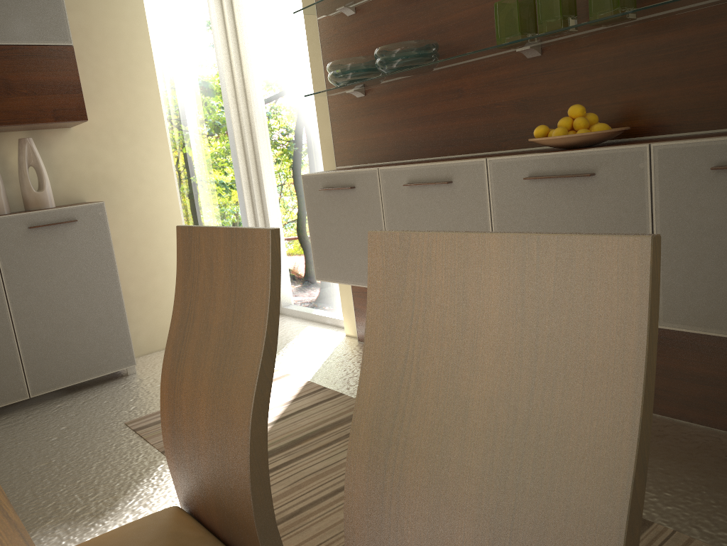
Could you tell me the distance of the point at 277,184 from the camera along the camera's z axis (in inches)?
174

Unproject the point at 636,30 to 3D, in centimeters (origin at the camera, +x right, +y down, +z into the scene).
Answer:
(94, -83, 216)

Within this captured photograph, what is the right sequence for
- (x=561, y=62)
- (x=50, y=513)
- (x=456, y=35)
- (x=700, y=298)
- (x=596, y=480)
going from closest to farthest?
1. (x=596, y=480)
2. (x=700, y=298)
3. (x=50, y=513)
4. (x=561, y=62)
5. (x=456, y=35)

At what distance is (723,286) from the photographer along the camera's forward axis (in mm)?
1789

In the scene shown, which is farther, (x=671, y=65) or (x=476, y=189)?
(x=476, y=189)

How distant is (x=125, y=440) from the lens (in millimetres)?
2777

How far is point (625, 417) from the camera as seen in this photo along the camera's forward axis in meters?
0.54

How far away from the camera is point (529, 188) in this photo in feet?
7.27

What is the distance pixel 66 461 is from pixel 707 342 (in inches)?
100

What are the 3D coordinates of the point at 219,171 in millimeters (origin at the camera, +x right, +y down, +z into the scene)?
(-1018, -713, 4434)

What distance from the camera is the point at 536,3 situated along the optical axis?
2.42m

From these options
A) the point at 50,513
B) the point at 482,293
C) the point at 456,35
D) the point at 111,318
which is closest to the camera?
the point at 482,293

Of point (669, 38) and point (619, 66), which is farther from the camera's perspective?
point (619, 66)

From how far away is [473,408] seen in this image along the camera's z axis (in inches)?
26.0

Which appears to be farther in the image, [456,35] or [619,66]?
[456,35]

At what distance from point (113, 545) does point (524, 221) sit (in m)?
1.67

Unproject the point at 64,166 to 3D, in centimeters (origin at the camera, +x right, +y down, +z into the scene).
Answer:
(-175, -63, 369)

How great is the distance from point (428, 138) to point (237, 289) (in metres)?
2.14

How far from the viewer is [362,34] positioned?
320cm

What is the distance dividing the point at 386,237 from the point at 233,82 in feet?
13.2

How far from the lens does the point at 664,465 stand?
2053mm

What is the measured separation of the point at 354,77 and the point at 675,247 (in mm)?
1661

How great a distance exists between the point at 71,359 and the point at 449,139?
2.35 meters
